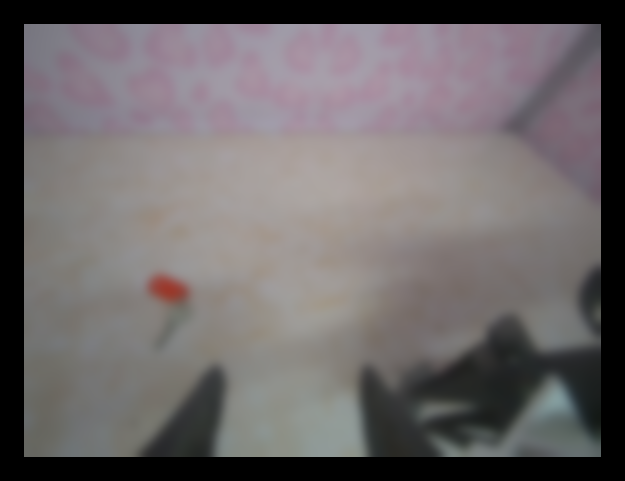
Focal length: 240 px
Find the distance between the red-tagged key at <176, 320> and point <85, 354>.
My estimate is 8.6cm.
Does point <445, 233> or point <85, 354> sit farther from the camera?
Point <445, 233> lies farther out.
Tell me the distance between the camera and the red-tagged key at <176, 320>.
I'd estimate 25.6cm.
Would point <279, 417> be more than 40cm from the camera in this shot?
No
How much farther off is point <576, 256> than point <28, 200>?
17.6cm more distance.
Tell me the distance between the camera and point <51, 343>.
Roughly 21.7cm.
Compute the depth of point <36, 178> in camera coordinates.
31.3cm or so.
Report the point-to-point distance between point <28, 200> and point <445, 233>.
Somewhere around 62.6cm.
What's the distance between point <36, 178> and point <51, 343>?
About 24.8cm.
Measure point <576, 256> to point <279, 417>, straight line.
~55.8cm
